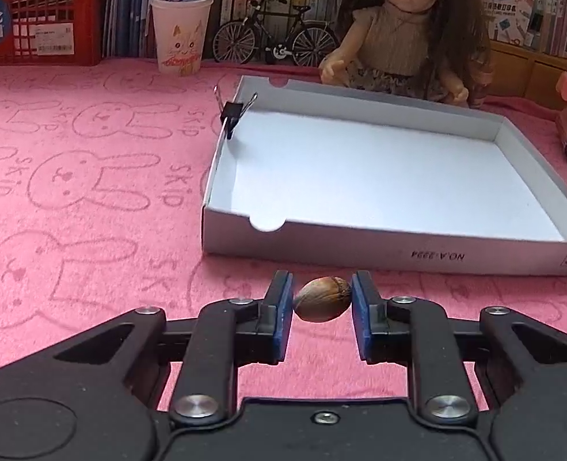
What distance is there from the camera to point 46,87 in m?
0.439

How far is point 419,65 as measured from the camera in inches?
18.61

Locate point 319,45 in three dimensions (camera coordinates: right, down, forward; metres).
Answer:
(0.046, -0.250, 0.542)

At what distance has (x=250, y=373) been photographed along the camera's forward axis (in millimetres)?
208

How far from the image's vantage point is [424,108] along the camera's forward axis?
0.435 meters

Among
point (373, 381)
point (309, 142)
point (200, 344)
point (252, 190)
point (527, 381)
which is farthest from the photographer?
point (309, 142)

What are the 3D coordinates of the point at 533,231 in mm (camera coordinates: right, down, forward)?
(213, 6, 325)

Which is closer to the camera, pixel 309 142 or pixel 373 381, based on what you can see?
pixel 373 381

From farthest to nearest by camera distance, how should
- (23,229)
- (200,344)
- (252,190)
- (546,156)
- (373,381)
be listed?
(546,156) > (252,190) > (23,229) > (373,381) > (200,344)

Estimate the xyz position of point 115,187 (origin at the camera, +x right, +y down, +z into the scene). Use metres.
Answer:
(-0.128, -0.030, 0.308)

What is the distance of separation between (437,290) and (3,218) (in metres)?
0.304

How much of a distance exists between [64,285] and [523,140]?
1.437 ft

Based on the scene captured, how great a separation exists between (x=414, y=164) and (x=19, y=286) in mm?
342

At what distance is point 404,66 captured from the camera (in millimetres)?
478

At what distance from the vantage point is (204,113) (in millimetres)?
421

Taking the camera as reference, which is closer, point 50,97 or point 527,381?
point 527,381

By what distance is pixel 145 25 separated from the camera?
499 millimetres

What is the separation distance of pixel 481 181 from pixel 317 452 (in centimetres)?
38.4

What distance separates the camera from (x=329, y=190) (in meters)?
0.335

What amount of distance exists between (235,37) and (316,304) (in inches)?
18.92

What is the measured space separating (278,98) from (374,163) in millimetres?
128

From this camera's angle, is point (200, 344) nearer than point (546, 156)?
Yes

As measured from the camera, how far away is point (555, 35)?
534mm
